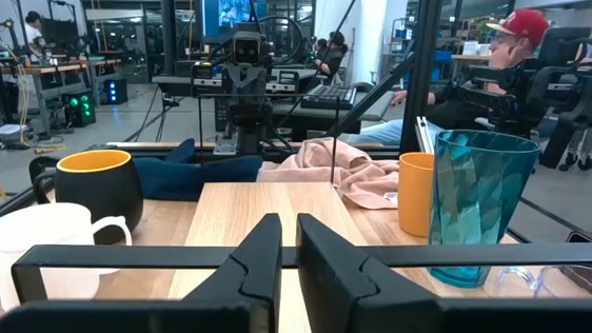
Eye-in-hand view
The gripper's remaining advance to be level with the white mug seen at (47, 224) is 186mm.
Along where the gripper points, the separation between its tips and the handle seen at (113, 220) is 216mm.
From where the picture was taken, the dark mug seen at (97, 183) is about 408mm away.
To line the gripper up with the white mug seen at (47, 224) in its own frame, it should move 209mm left and 101mm down.
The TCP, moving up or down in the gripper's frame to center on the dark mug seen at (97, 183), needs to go 97mm down.
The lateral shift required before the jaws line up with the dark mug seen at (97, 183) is 203mm left.
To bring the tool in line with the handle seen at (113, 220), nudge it left.
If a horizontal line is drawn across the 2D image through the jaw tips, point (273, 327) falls below it.
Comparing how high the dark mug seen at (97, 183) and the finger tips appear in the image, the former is higher.
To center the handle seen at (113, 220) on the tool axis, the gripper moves 160mm left and 112mm down.
